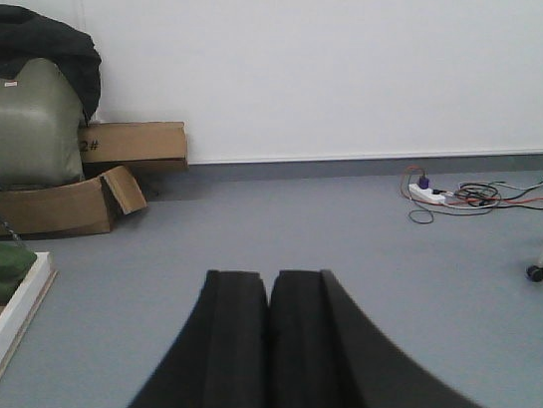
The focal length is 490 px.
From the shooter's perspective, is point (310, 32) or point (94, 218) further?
point (310, 32)

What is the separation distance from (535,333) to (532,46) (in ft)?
5.28

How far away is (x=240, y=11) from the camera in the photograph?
228.1cm

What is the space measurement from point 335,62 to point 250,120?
513 millimetres

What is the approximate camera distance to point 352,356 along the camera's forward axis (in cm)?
9.1

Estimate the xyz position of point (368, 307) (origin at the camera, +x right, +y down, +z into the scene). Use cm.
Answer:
(30.4, 32.5, 157.9)

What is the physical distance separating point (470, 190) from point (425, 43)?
0.77 m

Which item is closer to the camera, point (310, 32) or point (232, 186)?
point (310, 32)

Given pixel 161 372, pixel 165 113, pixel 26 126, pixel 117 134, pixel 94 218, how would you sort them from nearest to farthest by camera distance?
1. pixel 161 372
2. pixel 26 126
3. pixel 94 218
4. pixel 117 134
5. pixel 165 113

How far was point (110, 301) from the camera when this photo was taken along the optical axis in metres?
1.65

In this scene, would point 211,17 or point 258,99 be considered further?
point 258,99

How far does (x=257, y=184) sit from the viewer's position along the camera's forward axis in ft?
8.52

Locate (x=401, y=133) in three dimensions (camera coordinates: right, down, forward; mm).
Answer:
(688, -377, 2610)

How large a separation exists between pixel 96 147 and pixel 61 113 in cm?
24.3

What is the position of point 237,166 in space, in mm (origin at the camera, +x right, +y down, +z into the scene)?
(-179, -201, 2594)

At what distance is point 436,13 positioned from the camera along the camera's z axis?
2.36 m

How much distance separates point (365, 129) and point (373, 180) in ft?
0.91

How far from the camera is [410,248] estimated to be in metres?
1.97

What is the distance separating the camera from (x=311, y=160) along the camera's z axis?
8.590ft

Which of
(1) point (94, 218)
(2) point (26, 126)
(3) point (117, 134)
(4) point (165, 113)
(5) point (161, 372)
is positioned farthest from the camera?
(4) point (165, 113)

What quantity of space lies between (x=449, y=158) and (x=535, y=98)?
20.84 inches

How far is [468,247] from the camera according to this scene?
197.9 cm

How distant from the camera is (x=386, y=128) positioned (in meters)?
2.59
